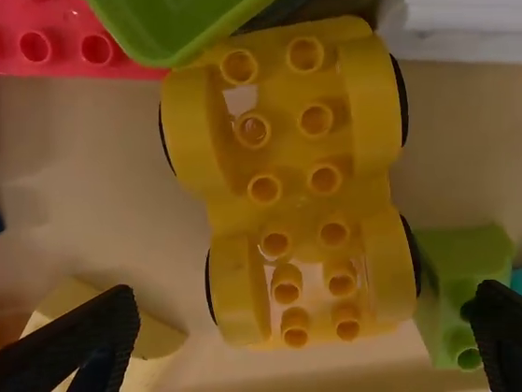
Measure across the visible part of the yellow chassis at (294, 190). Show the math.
Actual span ≈ 9.0 cm
Edges: (270, 29), (317, 342)
Span in the image = √((317 - 270)² + (342 - 29)²) = 317 px
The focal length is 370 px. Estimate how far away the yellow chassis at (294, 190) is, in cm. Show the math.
Depth = focal length × actual span / span in the image = 370 × 9.0 / 317 = 10.5 cm
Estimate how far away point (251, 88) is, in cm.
9.5
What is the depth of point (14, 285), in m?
0.132
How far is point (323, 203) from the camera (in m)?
0.099
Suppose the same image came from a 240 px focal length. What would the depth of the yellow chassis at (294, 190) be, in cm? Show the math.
Depth = focal length × actual span / span in the image = 240 × 9.0 / 317 = 6.8 cm
